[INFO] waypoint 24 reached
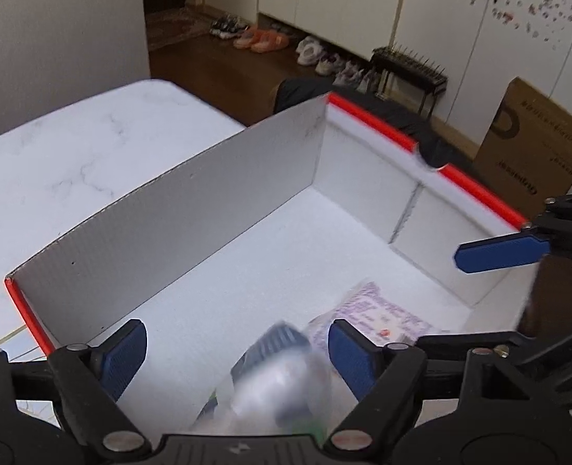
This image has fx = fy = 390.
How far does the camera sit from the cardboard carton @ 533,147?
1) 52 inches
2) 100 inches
1) 52 inches

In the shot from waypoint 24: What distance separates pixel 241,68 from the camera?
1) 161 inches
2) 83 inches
2) 83 inches

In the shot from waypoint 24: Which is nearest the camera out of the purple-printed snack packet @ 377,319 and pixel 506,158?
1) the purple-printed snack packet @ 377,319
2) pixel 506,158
1) the purple-printed snack packet @ 377,319

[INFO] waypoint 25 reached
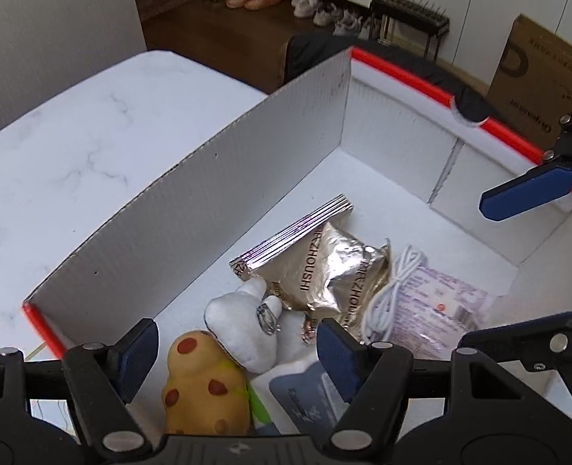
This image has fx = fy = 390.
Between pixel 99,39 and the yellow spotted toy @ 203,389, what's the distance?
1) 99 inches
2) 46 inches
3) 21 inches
2) 46 inches

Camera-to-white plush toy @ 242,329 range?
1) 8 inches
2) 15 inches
1) 8 inches

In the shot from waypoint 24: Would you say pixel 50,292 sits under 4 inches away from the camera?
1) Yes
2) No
2) No

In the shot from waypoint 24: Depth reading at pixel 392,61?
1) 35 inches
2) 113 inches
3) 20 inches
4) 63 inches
4) 63 inches

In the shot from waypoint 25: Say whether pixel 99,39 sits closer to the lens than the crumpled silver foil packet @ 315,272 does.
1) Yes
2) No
2) No

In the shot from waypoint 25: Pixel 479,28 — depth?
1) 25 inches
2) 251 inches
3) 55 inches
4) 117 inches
3) 55 inches

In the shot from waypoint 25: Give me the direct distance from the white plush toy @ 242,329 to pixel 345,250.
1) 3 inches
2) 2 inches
1) 3 inches

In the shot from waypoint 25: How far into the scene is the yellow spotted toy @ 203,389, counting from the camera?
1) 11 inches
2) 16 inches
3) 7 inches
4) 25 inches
3) 7 inches

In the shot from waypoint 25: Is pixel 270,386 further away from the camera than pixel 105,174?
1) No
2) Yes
1) No

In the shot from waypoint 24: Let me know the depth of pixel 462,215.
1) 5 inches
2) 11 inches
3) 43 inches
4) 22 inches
2) 11 inches

